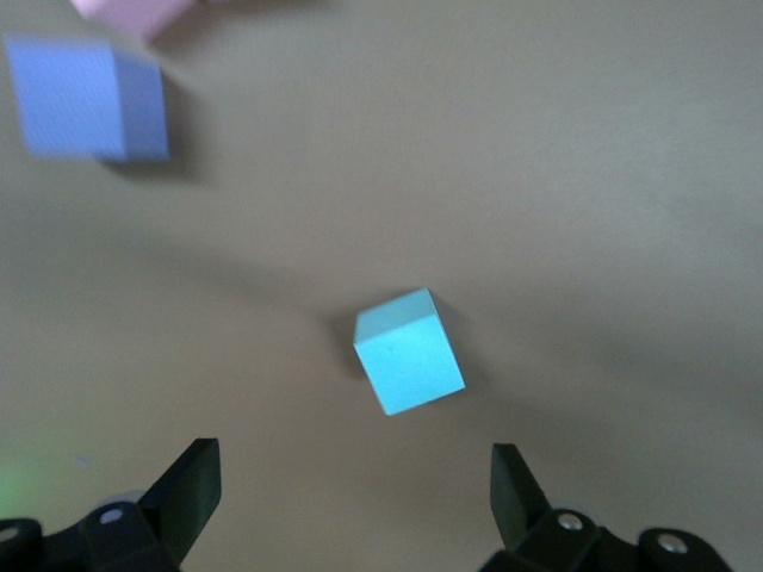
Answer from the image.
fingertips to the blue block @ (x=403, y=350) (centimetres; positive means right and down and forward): [2.3, -0.8, 15.4]
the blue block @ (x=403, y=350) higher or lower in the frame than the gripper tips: higher
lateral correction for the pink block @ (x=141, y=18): left
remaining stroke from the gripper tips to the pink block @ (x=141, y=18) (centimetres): 14.1
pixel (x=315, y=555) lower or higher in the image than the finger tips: lower
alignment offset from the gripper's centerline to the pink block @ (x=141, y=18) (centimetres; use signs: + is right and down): [-14.2, -22.1]
